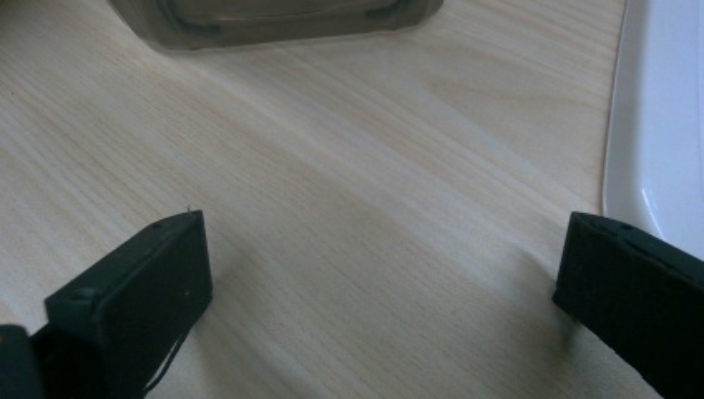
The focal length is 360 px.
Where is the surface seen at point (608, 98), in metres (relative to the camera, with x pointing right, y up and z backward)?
(0.090, 0.035, -0.125)

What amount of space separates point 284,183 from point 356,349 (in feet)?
0.171

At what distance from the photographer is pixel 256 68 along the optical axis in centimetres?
13.3

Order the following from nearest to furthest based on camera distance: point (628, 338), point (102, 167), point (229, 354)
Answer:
point (628, 338) → point (229, 354) → point (102, 167)

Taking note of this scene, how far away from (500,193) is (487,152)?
15 millimetres

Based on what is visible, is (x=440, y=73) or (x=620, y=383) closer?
(x=620, y=383)

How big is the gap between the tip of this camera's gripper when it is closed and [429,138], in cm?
3.2

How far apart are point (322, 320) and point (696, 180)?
0.378 ft

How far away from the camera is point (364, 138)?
118 millimetres

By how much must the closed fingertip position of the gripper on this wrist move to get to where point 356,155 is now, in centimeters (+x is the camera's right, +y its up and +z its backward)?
(-0.7, 2.0, -0.3)

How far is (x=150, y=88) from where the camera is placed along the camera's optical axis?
12.8 centimetres

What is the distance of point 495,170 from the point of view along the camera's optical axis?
11.2cm

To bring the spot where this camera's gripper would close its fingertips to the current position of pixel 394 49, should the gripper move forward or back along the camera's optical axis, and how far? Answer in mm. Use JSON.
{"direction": "forward", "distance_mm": 24}

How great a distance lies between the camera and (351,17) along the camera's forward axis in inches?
5.47

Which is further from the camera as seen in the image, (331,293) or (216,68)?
(216,68)

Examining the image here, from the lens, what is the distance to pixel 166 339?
0.065 m

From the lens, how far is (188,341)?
0.091 metres

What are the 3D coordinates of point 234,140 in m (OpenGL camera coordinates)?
(-0.038, 0.019, -0.118)

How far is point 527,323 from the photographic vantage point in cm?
9.2

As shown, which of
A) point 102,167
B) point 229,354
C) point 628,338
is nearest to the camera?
point 628,338

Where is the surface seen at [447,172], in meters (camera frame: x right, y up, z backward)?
(0.030, 0.008, -0.112)

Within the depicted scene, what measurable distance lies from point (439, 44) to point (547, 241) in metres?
0.083

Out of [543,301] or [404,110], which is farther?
[404,110]

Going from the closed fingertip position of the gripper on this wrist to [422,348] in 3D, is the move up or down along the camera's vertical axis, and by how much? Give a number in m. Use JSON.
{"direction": "down", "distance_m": 0.031}

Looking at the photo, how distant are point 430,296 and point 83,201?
10.6cm

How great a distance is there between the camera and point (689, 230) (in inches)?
3.92
